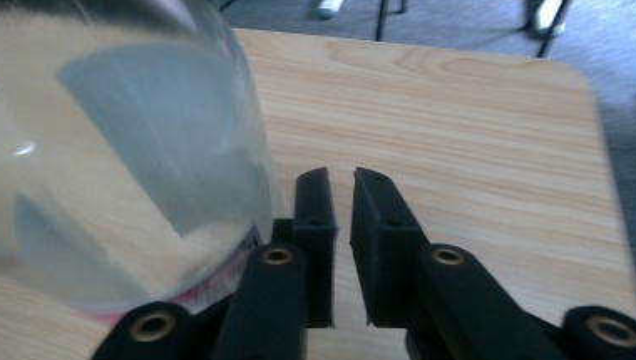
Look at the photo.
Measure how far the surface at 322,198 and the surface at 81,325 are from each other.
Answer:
14.2 cm
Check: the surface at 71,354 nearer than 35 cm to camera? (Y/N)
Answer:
Y
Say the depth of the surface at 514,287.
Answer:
15.9 cm
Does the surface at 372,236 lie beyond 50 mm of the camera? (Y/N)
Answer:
Y
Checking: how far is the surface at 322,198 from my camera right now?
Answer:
8.9 cm
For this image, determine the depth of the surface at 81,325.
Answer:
15.8 cm
